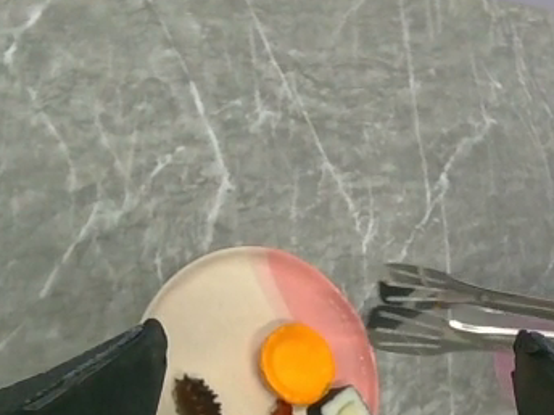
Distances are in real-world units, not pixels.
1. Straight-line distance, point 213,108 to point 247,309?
Roughly 0.184 meters
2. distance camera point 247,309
Roughly 0.501 meters
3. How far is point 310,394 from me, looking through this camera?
Roughly 0.465 meters
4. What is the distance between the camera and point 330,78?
Roughly 0.658 meters
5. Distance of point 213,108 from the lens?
Roughly 0.572 meters
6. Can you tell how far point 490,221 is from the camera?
Roughly 0.698 meters
